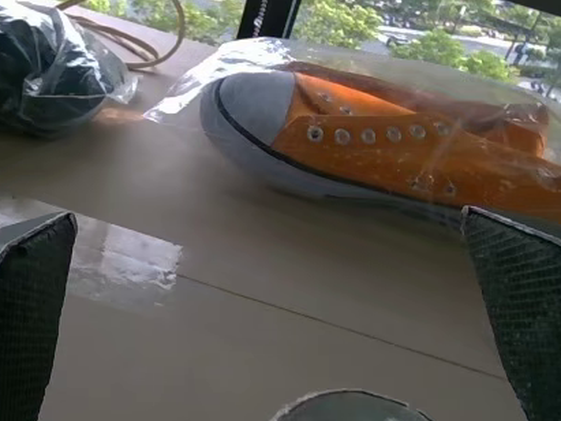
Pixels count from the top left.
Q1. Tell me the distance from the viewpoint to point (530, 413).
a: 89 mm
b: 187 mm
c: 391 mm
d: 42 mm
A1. a

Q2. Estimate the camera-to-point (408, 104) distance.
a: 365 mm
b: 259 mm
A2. a

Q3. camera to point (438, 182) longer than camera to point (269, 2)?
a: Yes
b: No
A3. b

